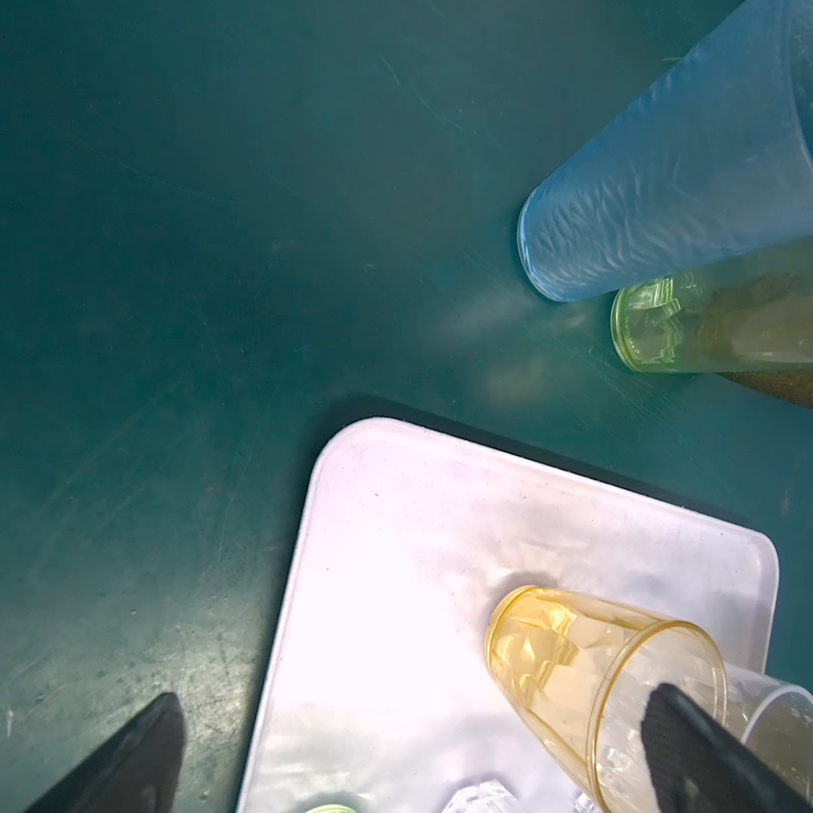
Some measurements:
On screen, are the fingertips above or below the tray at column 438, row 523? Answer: Below
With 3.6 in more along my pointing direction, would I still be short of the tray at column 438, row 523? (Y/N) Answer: Y
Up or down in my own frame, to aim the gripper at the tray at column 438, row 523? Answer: Down
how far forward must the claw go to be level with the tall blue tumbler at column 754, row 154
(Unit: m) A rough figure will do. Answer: Roughly 0.11 m
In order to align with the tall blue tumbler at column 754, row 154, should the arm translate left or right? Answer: Right
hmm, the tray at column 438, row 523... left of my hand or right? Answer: Right
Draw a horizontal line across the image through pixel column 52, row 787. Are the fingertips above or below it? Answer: Above
